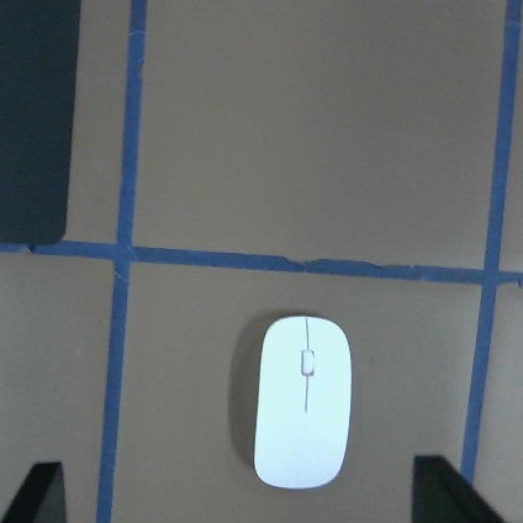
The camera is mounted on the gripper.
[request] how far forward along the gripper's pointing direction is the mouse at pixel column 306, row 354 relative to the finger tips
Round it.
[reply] about 0.19 meters
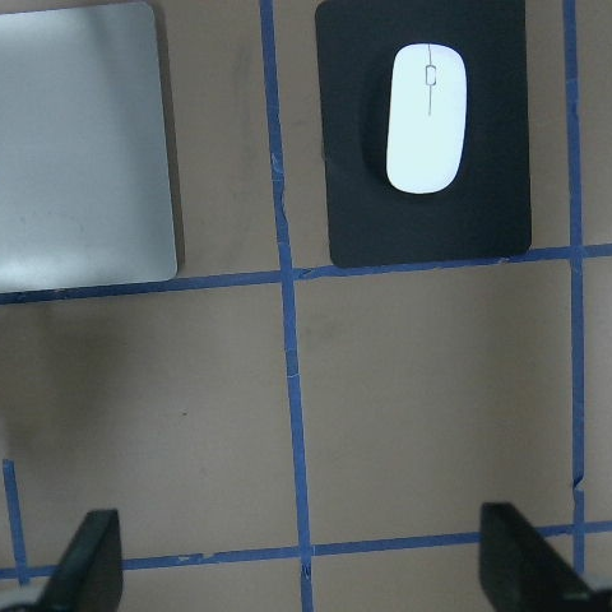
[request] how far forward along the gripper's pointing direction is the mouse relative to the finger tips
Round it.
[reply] about 0.30 meters
